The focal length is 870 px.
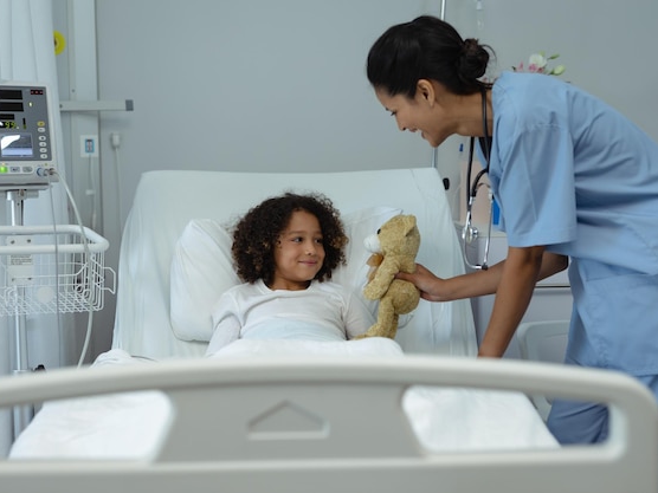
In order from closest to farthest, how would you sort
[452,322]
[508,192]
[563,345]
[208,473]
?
[208,473]
[508,192]
[452,322]
[563,345]

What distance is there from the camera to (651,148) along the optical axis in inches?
72.7

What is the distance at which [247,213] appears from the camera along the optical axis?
257cm

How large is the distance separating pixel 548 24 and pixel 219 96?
4.38ft

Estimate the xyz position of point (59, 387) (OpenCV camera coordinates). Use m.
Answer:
(-0.29, 0.15, 0.94)

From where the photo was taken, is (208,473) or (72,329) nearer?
(208,473)

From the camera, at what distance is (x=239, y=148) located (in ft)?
10.8

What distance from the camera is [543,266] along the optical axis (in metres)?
2.07

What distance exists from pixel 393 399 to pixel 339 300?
1.41 m

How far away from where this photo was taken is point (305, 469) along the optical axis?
1003 mm

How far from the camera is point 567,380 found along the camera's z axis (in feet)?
3.17

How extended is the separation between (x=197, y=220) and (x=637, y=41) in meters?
2.04

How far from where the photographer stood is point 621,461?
101 cm

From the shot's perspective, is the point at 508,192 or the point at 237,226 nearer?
the point at 508,192

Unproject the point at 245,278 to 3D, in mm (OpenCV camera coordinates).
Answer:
(-237, 91, 2479)

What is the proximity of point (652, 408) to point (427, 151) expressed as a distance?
2.50m

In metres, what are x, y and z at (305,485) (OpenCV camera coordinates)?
(-0.03, 0.28, 1.01)

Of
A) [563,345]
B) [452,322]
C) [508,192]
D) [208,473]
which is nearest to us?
[208,473]

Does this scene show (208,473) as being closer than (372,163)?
Yes

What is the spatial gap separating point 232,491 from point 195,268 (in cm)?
152

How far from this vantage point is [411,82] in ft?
5.87

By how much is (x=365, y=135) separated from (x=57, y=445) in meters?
2.26

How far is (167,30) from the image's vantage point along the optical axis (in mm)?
3175
